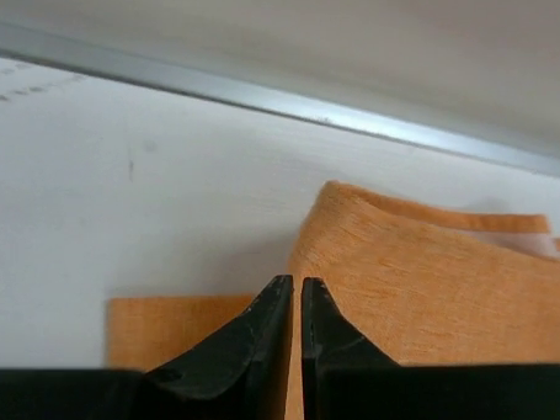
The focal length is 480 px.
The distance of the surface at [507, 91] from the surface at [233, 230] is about 24.8 centimeters.
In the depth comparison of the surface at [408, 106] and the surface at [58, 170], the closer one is the surface at [58, 170].
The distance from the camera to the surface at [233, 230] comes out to 36.3 centimeters.
